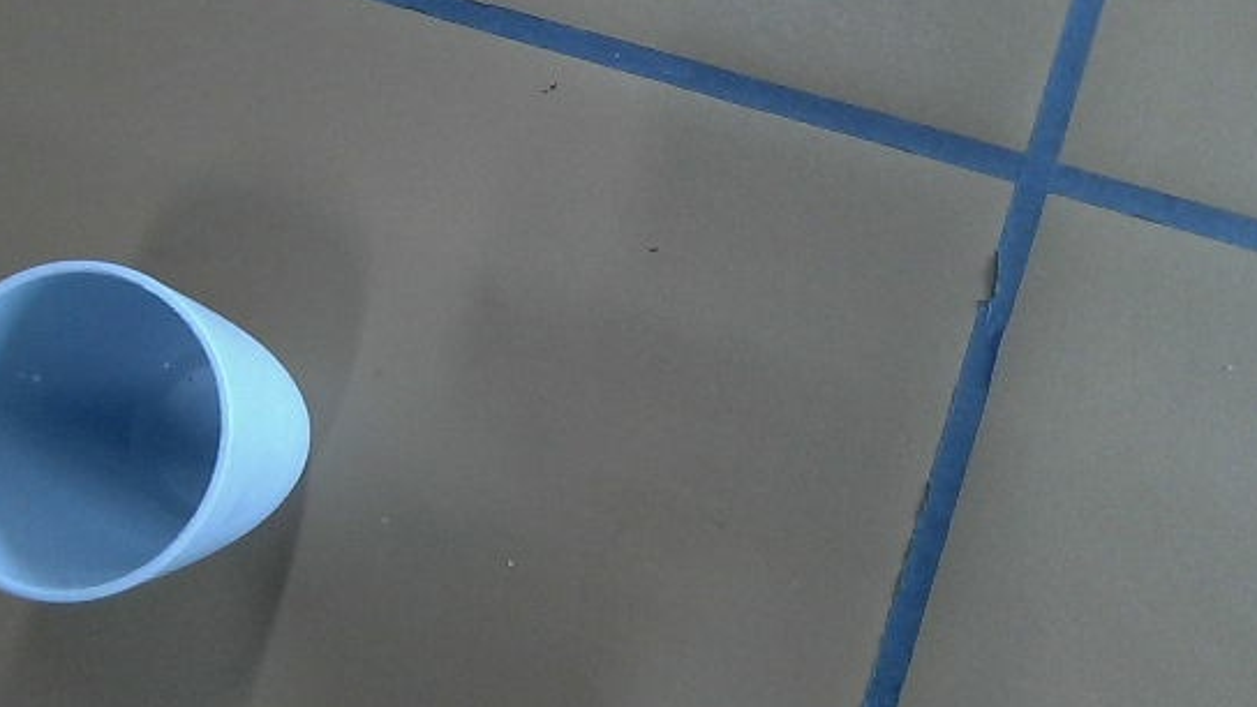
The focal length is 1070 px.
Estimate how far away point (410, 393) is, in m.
0.346
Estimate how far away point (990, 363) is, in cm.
33.5
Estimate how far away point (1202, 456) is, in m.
0.328
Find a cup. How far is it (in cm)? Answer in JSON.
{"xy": [109, 430], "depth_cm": 33.1}
